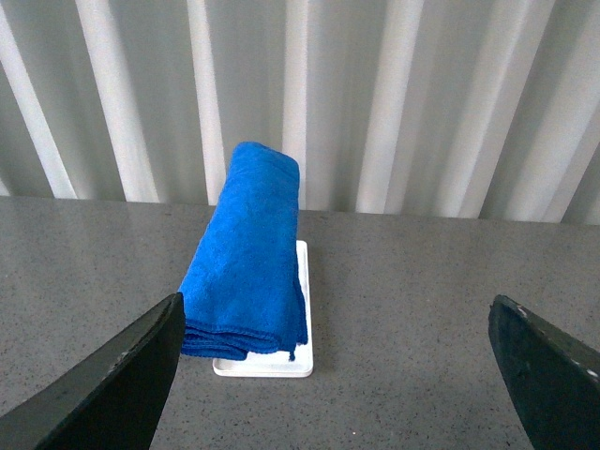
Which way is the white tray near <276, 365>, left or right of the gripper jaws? Confirmed: left.
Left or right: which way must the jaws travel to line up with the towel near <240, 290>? It's left for the towel near <240, 290>.
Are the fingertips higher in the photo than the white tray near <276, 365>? Yes.
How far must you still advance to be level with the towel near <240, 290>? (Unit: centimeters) Close to 17 centimeters.
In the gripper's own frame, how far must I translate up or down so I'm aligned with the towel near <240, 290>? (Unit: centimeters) It's 13 centimeters down in the gripper's frame.
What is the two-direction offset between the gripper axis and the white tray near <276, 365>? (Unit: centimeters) Move 3 centimeters left and 26 centimeters down.
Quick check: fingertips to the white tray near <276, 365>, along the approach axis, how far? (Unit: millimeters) 202 millimeters more.
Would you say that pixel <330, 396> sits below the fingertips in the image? Yes.
